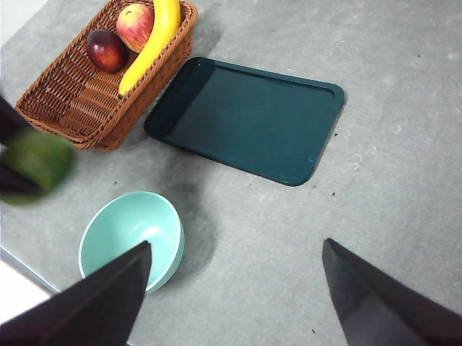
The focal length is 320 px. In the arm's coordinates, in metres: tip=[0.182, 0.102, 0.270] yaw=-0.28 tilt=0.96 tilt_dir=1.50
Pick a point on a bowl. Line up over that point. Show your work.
Bowl: pixel (131, 231)
Spot straight below the gripper: (303, 329)
Error right in the picture ≈ -0.206 m
Error up in the picture ≈ 0.116 m
Picture right, in the arm's axes = (cos(yaw), sin(yaw)) = (cos(-0.28), sin(-0.28)) = (0.961, -0.276)
Picture up, in the arm's axes = (-sin(yaw), cos(yaw)) = (0.276, 0.961)
Move = error right × picture right + error up × picture up = -0.206 × (0.961, -0.276) + 0.116 × (0.276, 0.961) = (-0.166, 0.168) m
New position = tip + move = (0.182, 0.102) + (-0.166, 0.168) = (0.016, 0.270) m
Distance to move = √((-0.166)² + 0.168²) = 0.236 m
Lined up already (within 0.02 m)? 0.236 ≥ 0.02, so no
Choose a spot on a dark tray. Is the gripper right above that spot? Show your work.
Dark tray: pixel (245, 119)
Spot straight below the gripper: (303, 329)
Error right in the picture ≈ -0.052 m
Error up in the picture ≈ 0.269 m
Picture right, in the arm's axes = (cos(yaw), sin(yaw)) = (cos(-0.28), sin(-0.28)) = (0.961, -0.276)
Picture up, in the arm's axes = (-sin(yaw), cos(yaw)) = (0.276, 0.961)
Move = error right × picture right + error up × picture up = -0.052 × (0.961, -0.276) + 0.269 × (0.276, 0.961) = (0.024, 0.273) m
New position = tip + move = (0.182, 0.102) + (0.024, 0.273) = (0.206, 0.375) m
Distance to move = √(0.024² + 0.273²) = 0.274 m
Lined up (within 0.02 m)? 0.274 ≥ 0.02, so no
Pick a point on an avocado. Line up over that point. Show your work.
Avocado: pixel (36, 162)
Spot straight below the gripper: (303, 329)
Error right in the picture ≈ -0.152 m
Error up in the picture ≈ 0.082 m
Picture right, in the arm's axes = (cos(yaw), sin(yaw)) = (cos(-0.28), sin(-0.28)) = (0.961, -0.276)
Picture up, in the arm's axes = (-sin(yaw), cos(yaw)) = (0.276, 0.961)
Move = error right × picture right + error up × picture up = -0.152 × (0.961, -0.276) + 0.082 × (0.276, 0.961) = (-0.123, 0.121) m
New position = tip + move = (0.182, 0.102) + (-0.123, 0.121) = (0.059, 0.223) m
Distance to move = √((-0.123)² + 0.121²) = 0.173 m
Lined up already (within 0.02 m)? 0.173 ≥ 0.02, so no
